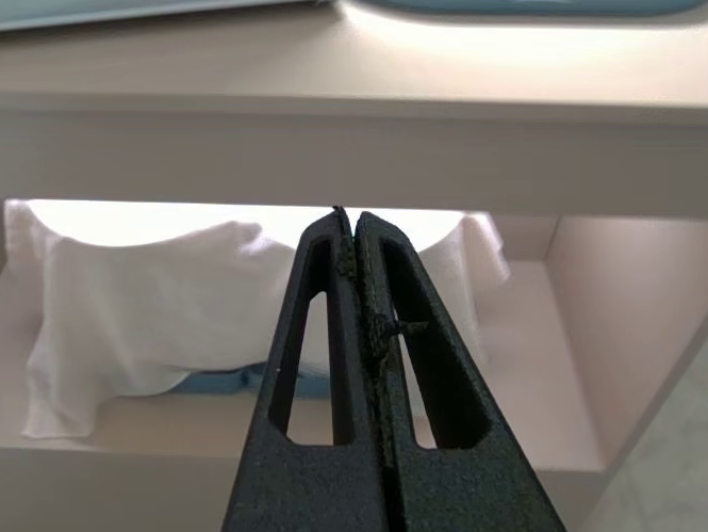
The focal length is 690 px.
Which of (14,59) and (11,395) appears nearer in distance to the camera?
(14,59)

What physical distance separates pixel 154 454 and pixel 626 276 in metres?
0.57

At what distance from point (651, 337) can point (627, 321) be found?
0.06m

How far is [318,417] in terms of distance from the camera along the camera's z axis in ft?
2.77

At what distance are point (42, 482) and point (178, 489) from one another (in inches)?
6.86

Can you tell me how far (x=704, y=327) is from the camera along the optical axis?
64.5 centimetres

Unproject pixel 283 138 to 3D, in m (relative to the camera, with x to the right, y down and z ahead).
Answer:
(-0.050, -0.088, 0.478)

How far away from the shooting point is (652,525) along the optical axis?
122.4 cm

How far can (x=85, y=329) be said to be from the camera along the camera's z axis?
2.519 feet

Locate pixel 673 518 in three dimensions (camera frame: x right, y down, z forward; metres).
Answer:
(0.543, 0.433, 1.233)

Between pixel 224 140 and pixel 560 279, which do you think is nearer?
pixel 224 140

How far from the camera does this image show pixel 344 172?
50.1 centimetres

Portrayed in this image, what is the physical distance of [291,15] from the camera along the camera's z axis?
0.53 m

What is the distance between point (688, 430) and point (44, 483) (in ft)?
3.71

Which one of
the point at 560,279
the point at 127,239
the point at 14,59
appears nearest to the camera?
the point at 14,59

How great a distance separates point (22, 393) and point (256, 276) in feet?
1.20

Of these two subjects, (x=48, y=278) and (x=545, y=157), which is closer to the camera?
(x=545, y=157)

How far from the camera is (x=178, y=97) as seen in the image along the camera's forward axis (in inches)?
17.67

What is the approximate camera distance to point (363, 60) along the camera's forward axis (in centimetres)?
48.9

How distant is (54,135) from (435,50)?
27.5cm

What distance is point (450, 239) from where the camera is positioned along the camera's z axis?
0.74 metres

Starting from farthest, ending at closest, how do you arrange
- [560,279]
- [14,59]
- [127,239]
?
[560,279], [127,239], [14,59]

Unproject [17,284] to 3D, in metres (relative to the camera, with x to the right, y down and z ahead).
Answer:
(-0.481, 0.026, 0.956)
